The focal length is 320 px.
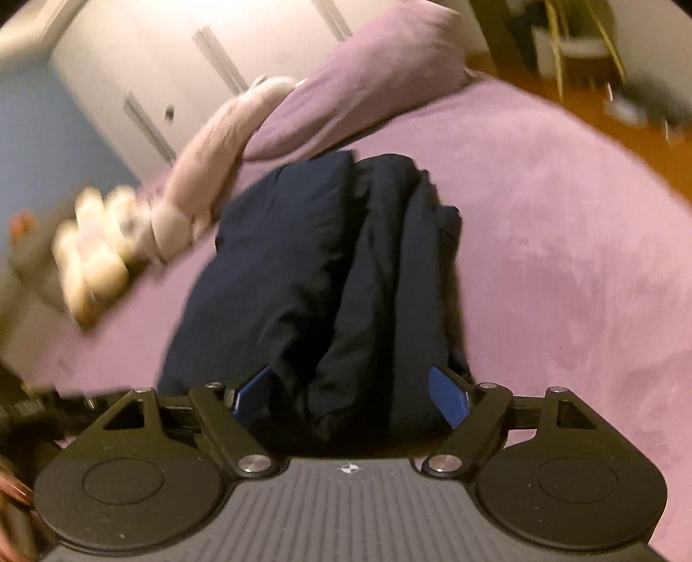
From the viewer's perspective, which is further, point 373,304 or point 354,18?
point 354,18

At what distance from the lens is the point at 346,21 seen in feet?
5.06

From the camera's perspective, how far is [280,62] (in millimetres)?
1737

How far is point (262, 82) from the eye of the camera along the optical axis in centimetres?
74.9

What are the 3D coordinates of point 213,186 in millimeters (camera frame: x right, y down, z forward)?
(-351, -273, 753)

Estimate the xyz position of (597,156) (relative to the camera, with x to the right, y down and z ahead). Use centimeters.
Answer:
(27.9, -15.3, 25.9)

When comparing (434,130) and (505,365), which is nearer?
(505,365)

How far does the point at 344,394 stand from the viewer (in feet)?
0.48

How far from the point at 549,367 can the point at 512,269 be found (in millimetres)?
87

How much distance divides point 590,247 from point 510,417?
19.0 cm

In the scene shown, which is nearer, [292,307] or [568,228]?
[292,307]

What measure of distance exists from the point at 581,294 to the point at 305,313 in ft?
0.59

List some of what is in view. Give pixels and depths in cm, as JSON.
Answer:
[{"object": "mauve pillow", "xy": [368, 78], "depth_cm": 56.0}, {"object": "garment", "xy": [312, 268], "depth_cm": 18.6}, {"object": "cream flower plush", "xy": [91, 268], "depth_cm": 80.2}, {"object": "long pink plush", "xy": [208, 173], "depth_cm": 72.5}]

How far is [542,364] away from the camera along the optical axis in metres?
0.17

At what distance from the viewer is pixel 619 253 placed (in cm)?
17.3

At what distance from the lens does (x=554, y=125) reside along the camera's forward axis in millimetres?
335

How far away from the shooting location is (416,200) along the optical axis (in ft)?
0.79

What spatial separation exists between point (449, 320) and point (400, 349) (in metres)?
0.08
